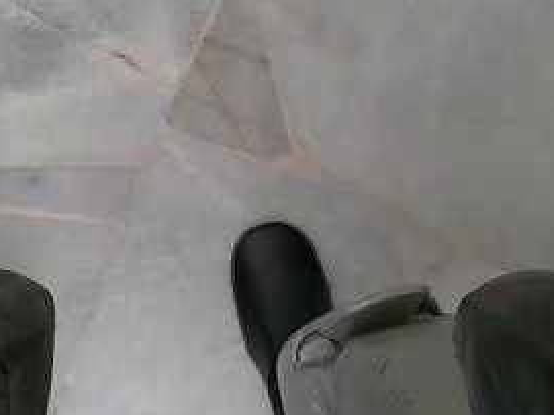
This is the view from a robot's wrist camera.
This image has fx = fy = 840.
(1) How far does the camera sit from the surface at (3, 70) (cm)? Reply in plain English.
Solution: The surface at (3, 70) is at a depth of 61.8 cm.
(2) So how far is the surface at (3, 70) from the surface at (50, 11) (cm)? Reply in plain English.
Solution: The distance of the surface at (3, 70) from the surface at (50, 11) is about 5.8 cm.
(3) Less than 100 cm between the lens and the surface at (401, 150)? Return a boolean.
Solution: true
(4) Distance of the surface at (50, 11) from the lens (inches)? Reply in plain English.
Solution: The distance from the camera to the surface at (50, 11) is 24.3 in.
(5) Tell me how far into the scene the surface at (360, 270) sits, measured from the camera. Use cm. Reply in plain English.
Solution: The z-distance from the camera to the surface at (360, 270) is 63.8 cm.
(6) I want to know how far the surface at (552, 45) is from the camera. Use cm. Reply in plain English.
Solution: Relative to the camera, the surface at (552, 45) sits at a depth of 64.5 cm.
